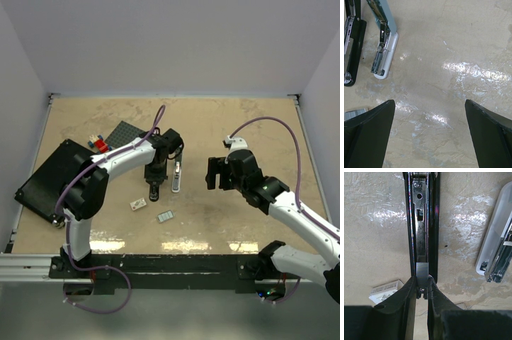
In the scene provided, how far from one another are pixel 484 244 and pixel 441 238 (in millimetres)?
48

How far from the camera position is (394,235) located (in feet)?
0.531

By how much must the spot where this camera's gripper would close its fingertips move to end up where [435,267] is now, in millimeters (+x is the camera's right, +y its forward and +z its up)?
(15, 20, 12)

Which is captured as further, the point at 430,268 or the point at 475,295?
the point at 475,295

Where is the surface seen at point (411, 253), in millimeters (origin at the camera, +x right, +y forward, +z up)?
(-17, 139, 3)

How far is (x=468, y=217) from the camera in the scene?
0.141m

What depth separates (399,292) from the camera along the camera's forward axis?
0.096 m

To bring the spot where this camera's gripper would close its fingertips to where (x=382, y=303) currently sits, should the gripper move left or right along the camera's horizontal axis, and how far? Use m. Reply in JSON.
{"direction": "left", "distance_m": 0.019}

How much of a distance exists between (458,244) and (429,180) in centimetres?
8.0

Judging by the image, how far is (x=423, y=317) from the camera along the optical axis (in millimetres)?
257

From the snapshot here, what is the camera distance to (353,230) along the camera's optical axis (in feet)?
0.534

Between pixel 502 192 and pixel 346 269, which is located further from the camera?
pixel 346 269

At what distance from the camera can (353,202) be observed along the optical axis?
5.66 inches

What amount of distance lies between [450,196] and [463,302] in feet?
0.541

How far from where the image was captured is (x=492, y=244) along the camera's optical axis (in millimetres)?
144

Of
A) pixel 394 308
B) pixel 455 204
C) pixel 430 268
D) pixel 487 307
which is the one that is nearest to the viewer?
pixel 394 308

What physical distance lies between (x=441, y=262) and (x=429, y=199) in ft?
0.288

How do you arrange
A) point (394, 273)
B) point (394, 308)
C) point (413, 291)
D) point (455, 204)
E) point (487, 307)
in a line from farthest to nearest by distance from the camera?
1. point (487, 307)
2. point (394, 273)
3. point (455, 204)
4. point (413, 291)
5. point (394, 308)

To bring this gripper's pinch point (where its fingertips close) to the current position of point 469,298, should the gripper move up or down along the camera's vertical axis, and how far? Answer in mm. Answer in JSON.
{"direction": "down", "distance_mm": 42}

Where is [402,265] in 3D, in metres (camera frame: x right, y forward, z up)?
(-0.035, 0.187, -0.013)

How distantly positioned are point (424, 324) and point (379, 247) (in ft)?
0.593

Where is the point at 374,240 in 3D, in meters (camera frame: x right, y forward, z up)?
(-0.065, 0.168, 0.020)

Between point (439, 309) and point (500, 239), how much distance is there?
0.310 ft

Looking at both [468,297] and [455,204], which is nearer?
[455,204]

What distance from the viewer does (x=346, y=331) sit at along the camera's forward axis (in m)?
0.030

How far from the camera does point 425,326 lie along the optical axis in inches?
10.85

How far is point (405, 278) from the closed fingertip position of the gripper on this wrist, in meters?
0.059
